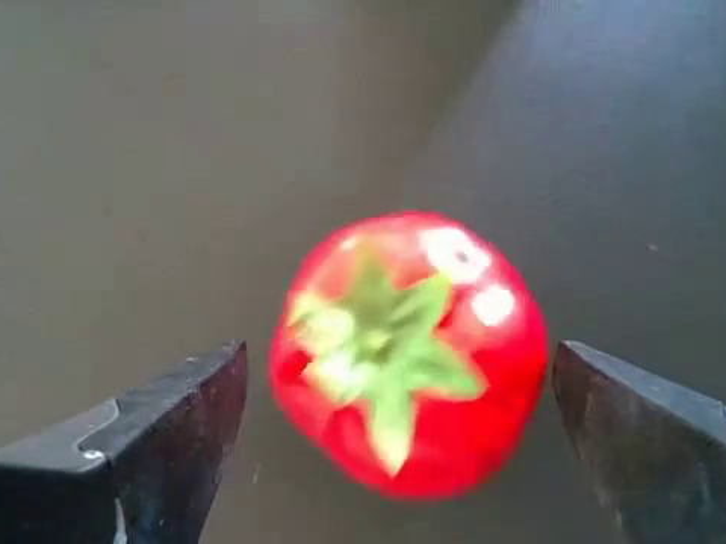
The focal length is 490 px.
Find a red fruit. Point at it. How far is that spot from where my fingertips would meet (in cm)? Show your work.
Where the fingertips would meet: pixel (405, 363), depth ≈ 11.0 cm
Red fruit: pixel (410, 345), depth ≈ 10.0 cm
Forward = object depth − fingertip depth = 10.0 − 11.0 = -1.0 cm
Right of the fingertips ≈ 0.0 cm
Down from the fingertips ≈ -0.5 cm
Straight-line distance = √(forward² + right² + down²) = √((-1.0)² + 0.0² + (-0.5)²) = 1.1 cm
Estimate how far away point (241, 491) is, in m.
0.149
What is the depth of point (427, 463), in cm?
9.8
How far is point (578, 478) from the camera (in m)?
0.147
